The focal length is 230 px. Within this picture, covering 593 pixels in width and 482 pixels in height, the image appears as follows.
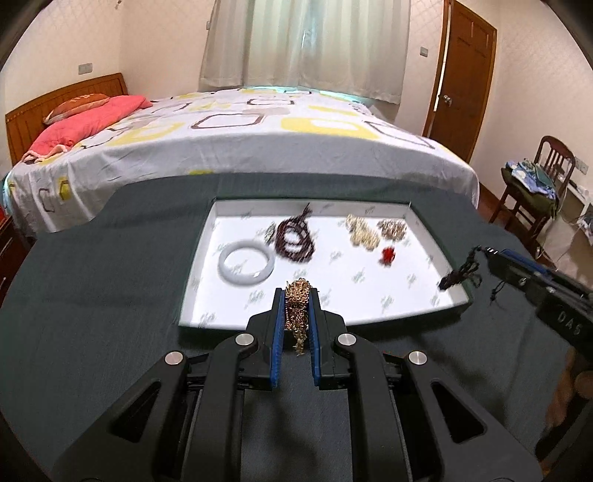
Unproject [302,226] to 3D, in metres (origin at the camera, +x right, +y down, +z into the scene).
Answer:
(0.008, -0.019, 0.324)

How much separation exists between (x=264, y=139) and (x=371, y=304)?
0.422 meters

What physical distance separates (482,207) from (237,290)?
2.440 metres

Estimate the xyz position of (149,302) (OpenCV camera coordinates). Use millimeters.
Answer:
(-169, 72, 216)

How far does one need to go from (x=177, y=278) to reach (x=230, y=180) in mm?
276

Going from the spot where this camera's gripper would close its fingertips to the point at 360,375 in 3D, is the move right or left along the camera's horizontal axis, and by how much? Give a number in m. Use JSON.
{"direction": "right", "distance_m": 0.019}

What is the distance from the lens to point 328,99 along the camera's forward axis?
1271 mm

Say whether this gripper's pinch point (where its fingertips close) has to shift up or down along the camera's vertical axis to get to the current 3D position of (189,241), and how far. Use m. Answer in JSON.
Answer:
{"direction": "up", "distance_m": 0.032}

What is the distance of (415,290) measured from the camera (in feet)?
0.848

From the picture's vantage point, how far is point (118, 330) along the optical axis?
0.180 meters

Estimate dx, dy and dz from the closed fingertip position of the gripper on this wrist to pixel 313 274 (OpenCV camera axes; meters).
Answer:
(0.020, 0.007, 0.139)

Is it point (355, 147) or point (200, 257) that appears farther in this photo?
point (355, 147)

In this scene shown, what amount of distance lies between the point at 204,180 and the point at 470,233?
588mm

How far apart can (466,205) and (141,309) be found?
734 millimetres

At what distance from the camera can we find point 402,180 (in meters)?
0.542

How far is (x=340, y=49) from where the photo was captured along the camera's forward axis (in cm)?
127.7

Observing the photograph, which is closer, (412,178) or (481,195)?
(412,178)

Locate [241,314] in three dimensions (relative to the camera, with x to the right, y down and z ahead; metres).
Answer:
(-0.057, 0.077, 0.222)

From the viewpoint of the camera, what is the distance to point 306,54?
1.323 metres

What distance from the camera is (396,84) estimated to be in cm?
148.0

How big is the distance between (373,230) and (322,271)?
11.7cm

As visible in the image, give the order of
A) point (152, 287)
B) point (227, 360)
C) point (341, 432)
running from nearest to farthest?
1. point (227, 360)
2. point (341, 432)
3. point (152, 287)

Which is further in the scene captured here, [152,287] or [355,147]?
[355,147]

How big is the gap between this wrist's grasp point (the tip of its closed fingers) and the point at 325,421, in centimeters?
12.2

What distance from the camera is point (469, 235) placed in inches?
14.86

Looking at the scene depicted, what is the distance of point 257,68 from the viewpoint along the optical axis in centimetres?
136.4

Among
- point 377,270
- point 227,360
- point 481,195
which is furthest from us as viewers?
point 481,195
